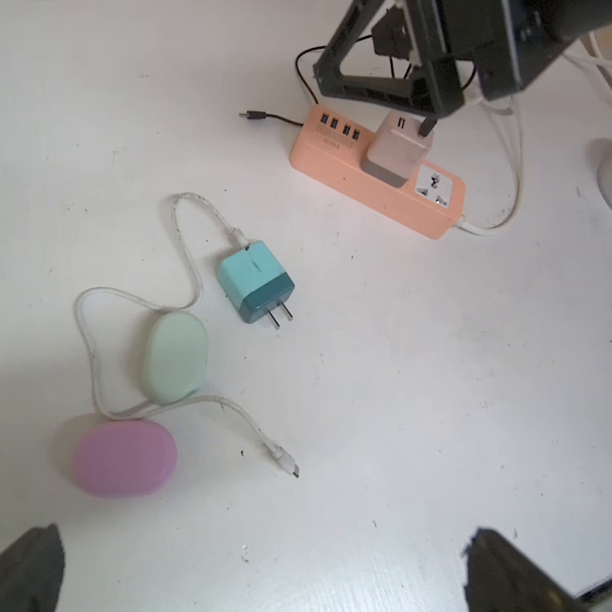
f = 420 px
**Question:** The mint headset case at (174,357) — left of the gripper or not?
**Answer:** yes

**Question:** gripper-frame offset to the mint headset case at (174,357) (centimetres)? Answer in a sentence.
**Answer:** Measured from the fingertips in the gripper's frame, the mint headset case at (174,357) lies 5.6 cm to the left, 5.6 cm down and 16.4 cm forward.

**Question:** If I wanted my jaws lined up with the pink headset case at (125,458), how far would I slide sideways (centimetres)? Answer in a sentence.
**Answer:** The lateral move that lines the hand up with the pink headset case at (125,458) is 7.8 cm to the left.

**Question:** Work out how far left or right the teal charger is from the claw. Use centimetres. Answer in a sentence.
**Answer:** The left/right gap between the gripper fingers and the teal charger measures 0.4 cm to the left.

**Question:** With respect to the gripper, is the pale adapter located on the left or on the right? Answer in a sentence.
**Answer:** With respect to the fingers, the pale adapter is located on the right.

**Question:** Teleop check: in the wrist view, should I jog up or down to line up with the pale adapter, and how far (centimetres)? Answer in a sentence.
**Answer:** Relative to where the jaws point in the wrist view, the pale adapter is 4.9 cm up.

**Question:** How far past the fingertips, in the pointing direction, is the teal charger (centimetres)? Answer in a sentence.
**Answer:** Projected onto the approach axis, the distance from the fingertips to the teal charger comes to 21.1 cm.

